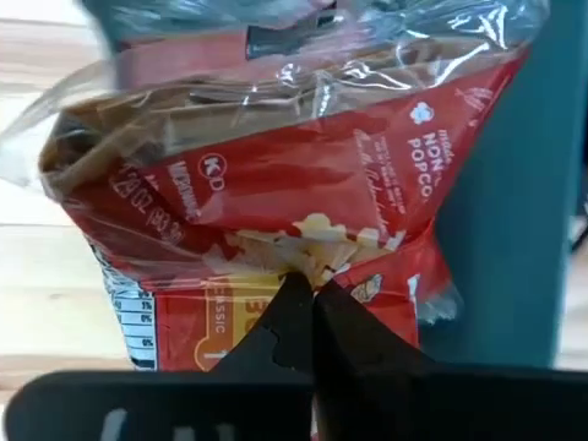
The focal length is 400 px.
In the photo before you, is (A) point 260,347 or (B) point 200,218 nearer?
(A) point 260,347

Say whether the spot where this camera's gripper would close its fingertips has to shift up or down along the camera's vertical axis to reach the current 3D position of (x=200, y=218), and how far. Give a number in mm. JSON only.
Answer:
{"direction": "up", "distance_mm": 20}

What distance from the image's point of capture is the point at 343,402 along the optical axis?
0.070 m

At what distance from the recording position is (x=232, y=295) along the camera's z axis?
0.379 feet

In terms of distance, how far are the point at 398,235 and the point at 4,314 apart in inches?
10.52

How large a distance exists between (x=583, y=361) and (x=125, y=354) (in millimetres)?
350

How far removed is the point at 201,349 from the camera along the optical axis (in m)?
0.119

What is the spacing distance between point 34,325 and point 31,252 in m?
0.051

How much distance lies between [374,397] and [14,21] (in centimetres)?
27.4

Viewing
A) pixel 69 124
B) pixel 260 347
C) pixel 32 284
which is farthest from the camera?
pixel 32 284

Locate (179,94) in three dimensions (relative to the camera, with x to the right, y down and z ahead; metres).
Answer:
(-0.029, -0.031, 0.097)

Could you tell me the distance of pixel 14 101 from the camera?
223 mm

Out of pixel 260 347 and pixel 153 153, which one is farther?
pixel 153 153

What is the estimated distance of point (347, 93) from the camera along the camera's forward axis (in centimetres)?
9.9

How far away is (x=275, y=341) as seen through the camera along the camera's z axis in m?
0.067

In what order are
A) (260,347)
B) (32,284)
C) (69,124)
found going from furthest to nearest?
(32,284), (69,124), (260,347)

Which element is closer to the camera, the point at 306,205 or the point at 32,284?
the point at 306,205

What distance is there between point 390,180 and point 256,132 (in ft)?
0.119

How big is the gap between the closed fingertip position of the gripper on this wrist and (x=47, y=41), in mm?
221

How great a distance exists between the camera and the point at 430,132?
10.3 cm

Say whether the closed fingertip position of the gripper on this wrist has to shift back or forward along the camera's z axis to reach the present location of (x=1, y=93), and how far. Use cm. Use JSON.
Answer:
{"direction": "forward", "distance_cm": 11.2}

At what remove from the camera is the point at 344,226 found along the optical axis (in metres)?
0.106

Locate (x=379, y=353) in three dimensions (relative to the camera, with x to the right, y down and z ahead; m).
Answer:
(0.013, 0.021, 0.065)

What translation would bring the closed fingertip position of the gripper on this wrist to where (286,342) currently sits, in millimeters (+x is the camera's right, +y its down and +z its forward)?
(-2, 1, -42)

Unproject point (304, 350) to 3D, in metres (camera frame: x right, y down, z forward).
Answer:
(0.002, 0.021, 0.066)

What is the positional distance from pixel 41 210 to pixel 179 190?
0.191 metres

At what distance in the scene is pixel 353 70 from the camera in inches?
3.93
